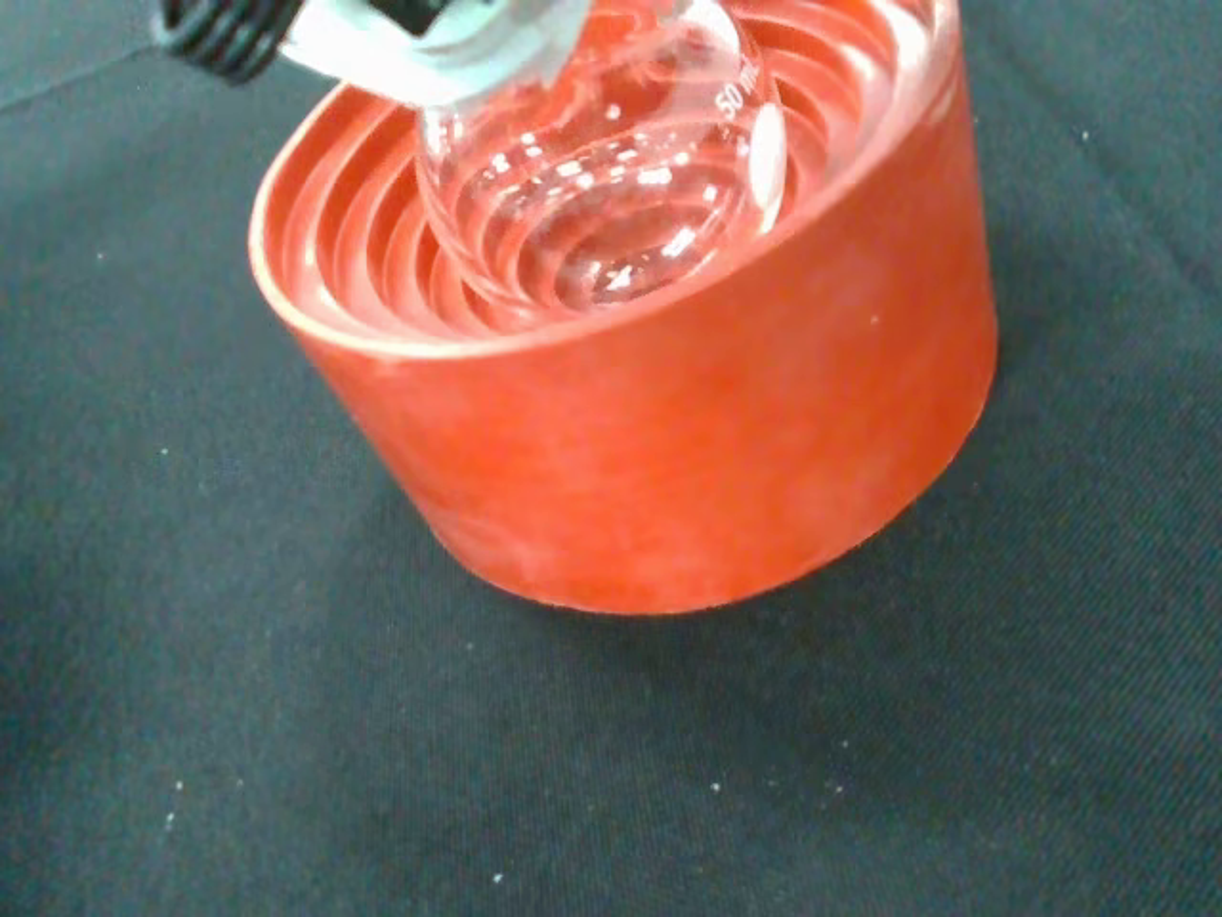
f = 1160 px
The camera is 12.1 cm above the work surface.
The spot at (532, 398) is 4.2 cm above the work surface.
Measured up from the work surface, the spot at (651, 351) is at 4.4 cm.
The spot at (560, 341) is 4.9 cm above the work surface.
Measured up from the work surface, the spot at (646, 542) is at 1.5 cm.
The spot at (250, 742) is 0.0 cm above the work surface.
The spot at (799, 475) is 1.8 cm above the work surface.
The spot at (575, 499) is 2.5 cm above the work surface.
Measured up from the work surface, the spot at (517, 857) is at 0.0 cm.
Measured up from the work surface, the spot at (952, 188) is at 3.6 cm.
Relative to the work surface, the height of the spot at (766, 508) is 1.5 cm.
